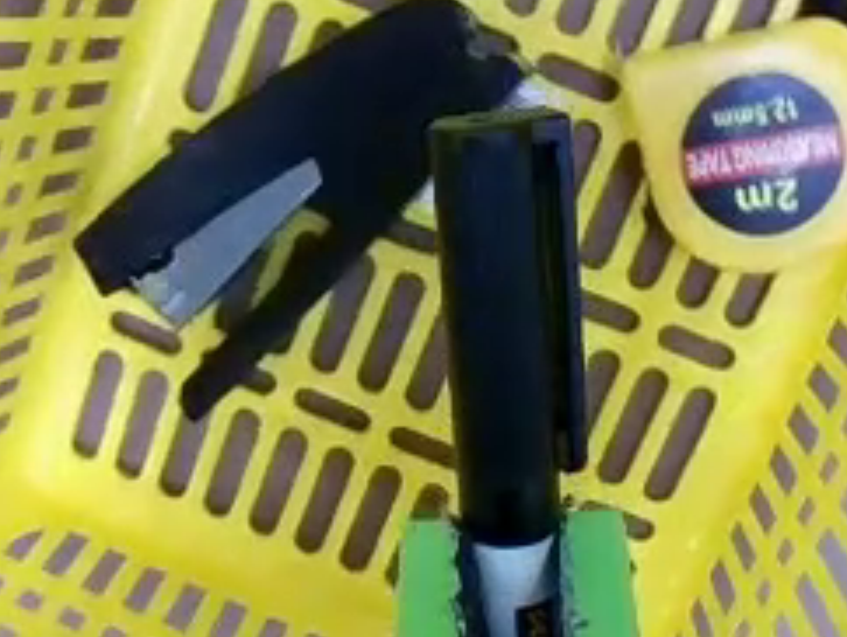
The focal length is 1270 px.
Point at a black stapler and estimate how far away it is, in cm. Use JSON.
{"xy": [330, 141], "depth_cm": 29.3}
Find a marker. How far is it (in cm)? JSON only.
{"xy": [498, 166], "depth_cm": 13.0}
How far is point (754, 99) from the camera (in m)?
0.288
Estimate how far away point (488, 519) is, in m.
0.137
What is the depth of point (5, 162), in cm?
27.7
